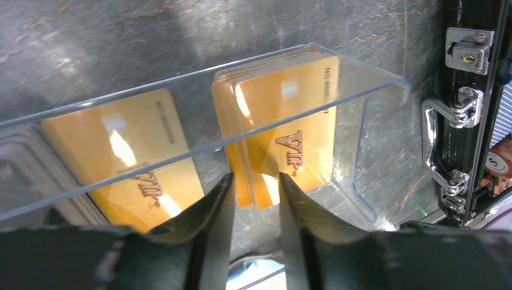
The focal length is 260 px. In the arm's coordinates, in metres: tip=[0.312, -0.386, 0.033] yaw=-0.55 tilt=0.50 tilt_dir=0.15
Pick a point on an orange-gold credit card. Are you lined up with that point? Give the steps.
Orange-gold credit card: at (260, 96)
Going straight down, the gripper lands at: (256, 178)
Gap right in the picture ≈ 0.002 m
Gap up in the picture ≈ 0.048 m
Picture right, in the arm's axes = (cos(yaw), sin(yaw)) = (cos(-0.55), sin(-0.55)) = (0.853, -0.523)
Picture up, in the arm's axes = (-sin(yaw), cos(yaw)) = (0.523, 0.853)
Move = gap right × picture right + gap up × picture up = 0.002 × (0.853, -0.523) + 0.048 × (0.523, 0.853) = (0.027, 0.040) m
Goal = tip + move = (0.312, -0.386) + (0.027, 0.040) = (0.339, -0.346) m
Length of the move = √(0.027² + 0.040²) = 0.048 m
Lined up (within 0.02 m)? 0.048 ≥ 0.02, so no
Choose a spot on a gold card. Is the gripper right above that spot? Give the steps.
Gold card: at (111, 138)
Going straight down, the gripper lands at: (256, 178)
Gap right in the picture ≈ -0.067 m
Gap up in the picture ≈ 0.034 m
Picture right, in the arm's axes = (cos(yaw), sin(yaw)) = (cos(-0.55), sin(-0.55)) = (0.853, -0.523)
Picture up, in the arm's axes = (-sin(yaw), cos(yaw)) = (0.523, 0.853)
Move = gap right × picture right + gap up × picture up = -0.067 × (0.853, -0.523) + 0.034 × (0.523, 0.853) = (-0.039, 0.064) m
Goal = tip + move = (0.312, -0.386) + (-0.039, 0.064) = (0.273, -0.322) m
Length of the move = √((-0.039)² + 0.064²) = 0.075 m
Lined up (within 0.02 m)? 0.075 ≥ 0.02, so no
